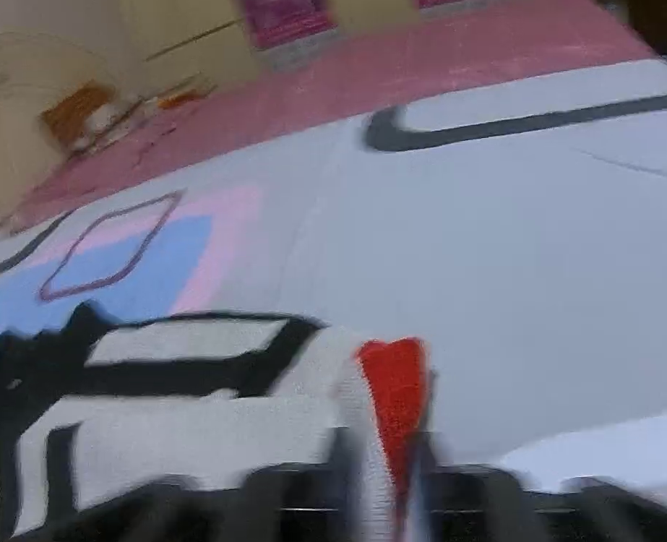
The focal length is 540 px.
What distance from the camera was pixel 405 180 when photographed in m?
0.32

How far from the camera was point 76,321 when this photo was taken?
0.33 meters

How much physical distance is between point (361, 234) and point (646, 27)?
284.4cm

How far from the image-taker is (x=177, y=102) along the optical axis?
229.1 centimetres

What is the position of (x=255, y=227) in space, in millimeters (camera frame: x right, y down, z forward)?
(-50, -28, 340)

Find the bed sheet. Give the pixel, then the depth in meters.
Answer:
(529, 264), 0.224 meters

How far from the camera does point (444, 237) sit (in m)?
0.26

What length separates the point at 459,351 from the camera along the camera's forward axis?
20.0cm

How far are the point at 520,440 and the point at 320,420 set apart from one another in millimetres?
65

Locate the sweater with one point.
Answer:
(182, 430)

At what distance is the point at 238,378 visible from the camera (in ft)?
0.73

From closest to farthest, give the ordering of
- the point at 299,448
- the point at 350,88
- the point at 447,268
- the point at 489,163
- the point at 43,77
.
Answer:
the point at 299,448
the point at 447,268
the point at 489,163
the point at 350,88
the point at 43,77

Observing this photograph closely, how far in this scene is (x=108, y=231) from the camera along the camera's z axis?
17.38 inches

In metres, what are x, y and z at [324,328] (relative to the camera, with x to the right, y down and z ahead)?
(-0.004, 0.025, 0.231)

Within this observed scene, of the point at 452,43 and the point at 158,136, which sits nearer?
the point at 452,43

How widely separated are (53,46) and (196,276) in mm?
2096

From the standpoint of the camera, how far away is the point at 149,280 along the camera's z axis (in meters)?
0.34

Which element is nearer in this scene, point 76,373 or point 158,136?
point 76,373

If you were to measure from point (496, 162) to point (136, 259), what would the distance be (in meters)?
0.25
